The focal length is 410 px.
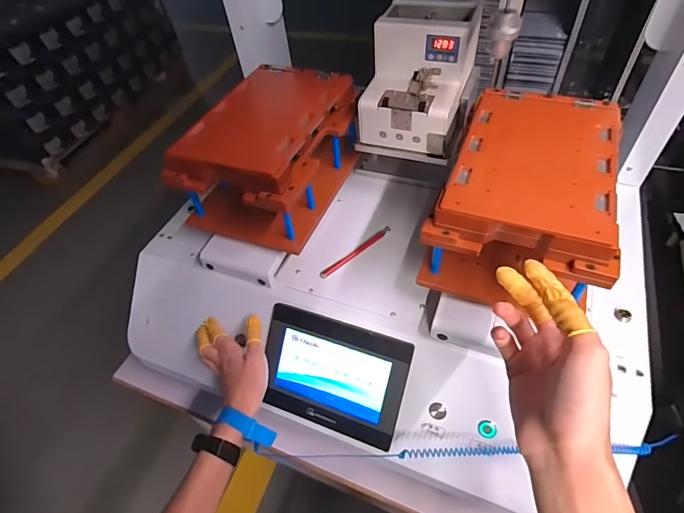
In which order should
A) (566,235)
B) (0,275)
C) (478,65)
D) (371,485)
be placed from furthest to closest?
(0,275) > (478,65) > (371,485) > (566,235)

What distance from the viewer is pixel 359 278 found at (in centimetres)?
58.6

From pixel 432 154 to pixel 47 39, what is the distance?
5.661 feet

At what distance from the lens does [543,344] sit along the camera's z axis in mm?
334

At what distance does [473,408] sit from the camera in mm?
501

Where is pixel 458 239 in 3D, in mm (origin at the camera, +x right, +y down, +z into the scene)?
(125, -19, 436)

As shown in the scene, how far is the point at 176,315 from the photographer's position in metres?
0.659

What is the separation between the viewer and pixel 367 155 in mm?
724

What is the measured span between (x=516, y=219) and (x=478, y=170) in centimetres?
7.9

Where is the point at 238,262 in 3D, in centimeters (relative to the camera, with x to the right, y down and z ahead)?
(-14.9, 0.9, 58.9)

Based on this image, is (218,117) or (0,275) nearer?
(218,117)

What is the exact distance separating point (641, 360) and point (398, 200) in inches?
15.24

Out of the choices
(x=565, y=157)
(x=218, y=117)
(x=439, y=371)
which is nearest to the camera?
(x=565, y=157)

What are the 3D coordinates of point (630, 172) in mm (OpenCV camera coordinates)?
(445, -130, 628)

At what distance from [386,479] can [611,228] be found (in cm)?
47.3

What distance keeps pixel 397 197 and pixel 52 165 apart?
1.690m

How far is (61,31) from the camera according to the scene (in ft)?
5.222

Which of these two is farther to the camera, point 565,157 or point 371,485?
point 371,485

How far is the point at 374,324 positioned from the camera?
21.15 inches

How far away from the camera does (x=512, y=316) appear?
0.347 meters

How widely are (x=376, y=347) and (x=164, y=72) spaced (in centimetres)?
236.1

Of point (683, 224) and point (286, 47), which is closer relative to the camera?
point (683, 224)

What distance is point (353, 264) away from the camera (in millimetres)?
601
